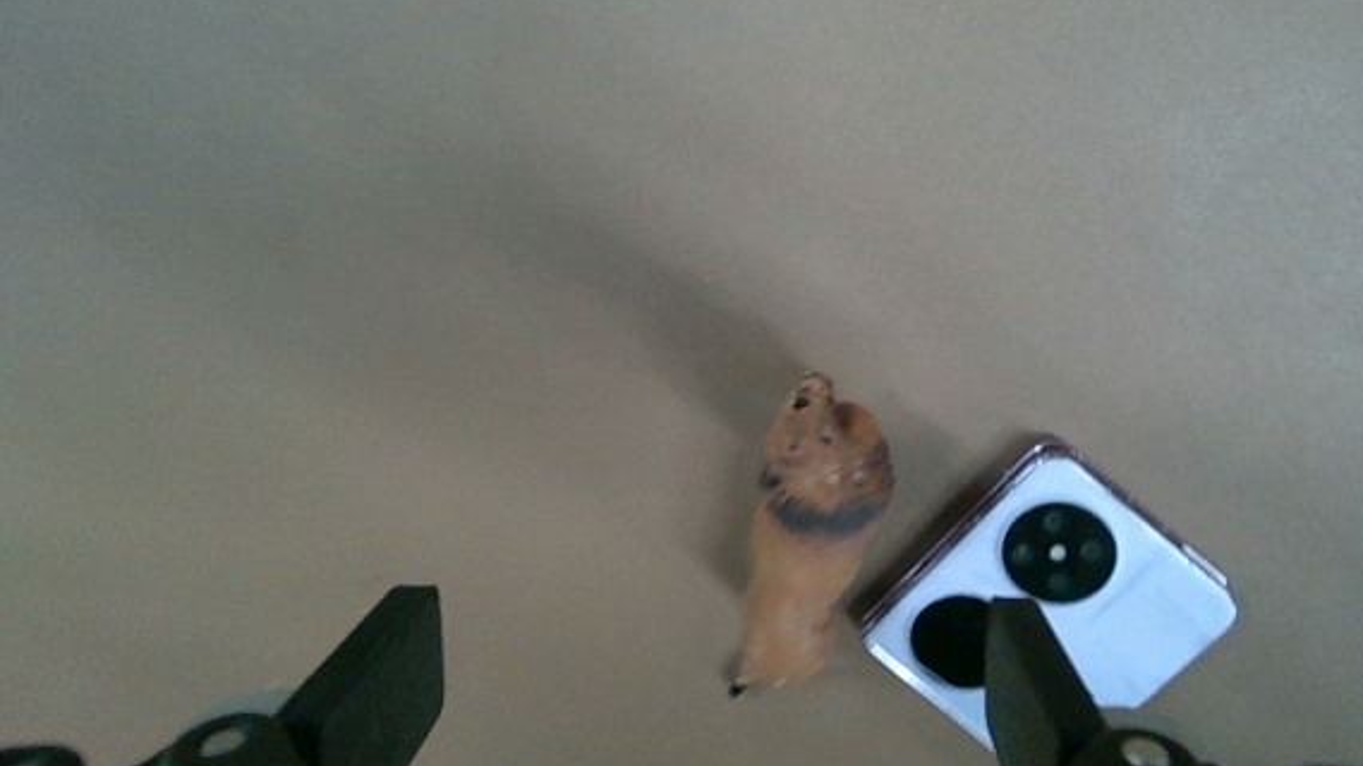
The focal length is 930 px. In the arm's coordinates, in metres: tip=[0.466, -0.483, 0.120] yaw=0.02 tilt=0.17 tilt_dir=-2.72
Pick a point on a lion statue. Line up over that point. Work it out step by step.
Lion statue: at (818, 544)
Going straight down, the gripper lands at: (770, 521)
Gap right in the picture ~ 0.011 m
Gap up in the picture ~ -0.005 m
Picture right, in the arm's axes = (cos(yaw), sin(yaw)) = (cos(0.02), sin(0.02)) = (1.000, 0.020)
Picture up, in the arm's axes = (-sin(yaw), cos(yaw)) = (-0.020, 1.000)
Move = gap right * picture right + gap up * picture up = 0.011 * (1.000, 0.020) + (-0.005) * (-0.020, 1.000) = (0.011, -0.005) m
Target = tip + move = (0.466, -0.483) + (0.011, -0.005) = (0.477, -0.488) m
Length of the move = sqrt(0.011**2 + (-0.005)**2) = 0.012 m
Lined up before moving (within 0.02 m)? 0.012 < 0.02, so yes
